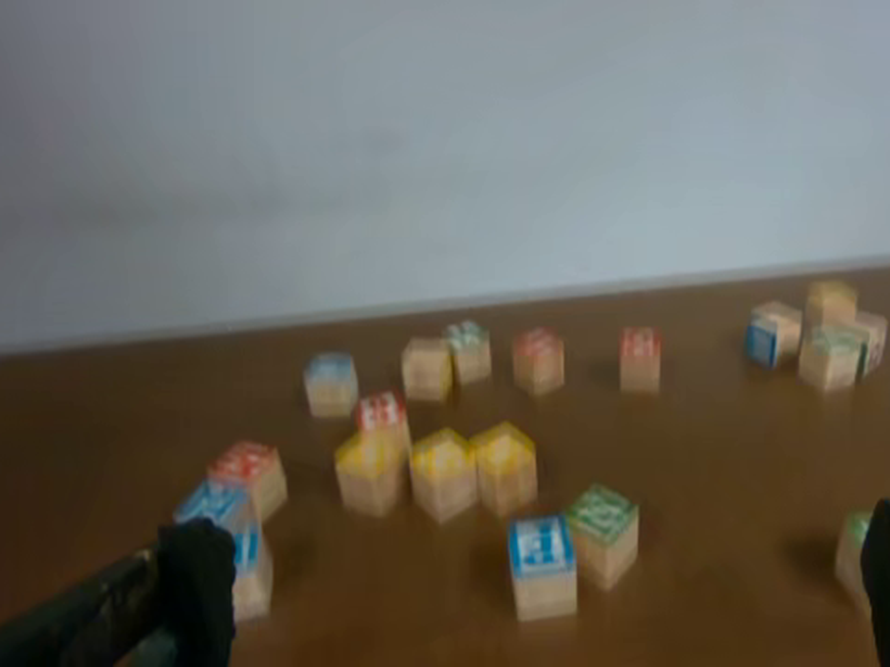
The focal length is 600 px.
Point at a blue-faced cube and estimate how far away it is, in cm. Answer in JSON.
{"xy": [332, 386], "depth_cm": 45.8}
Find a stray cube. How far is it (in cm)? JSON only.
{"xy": [538, 536], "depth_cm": 30.4}
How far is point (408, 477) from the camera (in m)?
0.384
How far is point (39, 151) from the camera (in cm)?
52.3
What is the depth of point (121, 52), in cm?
49.8
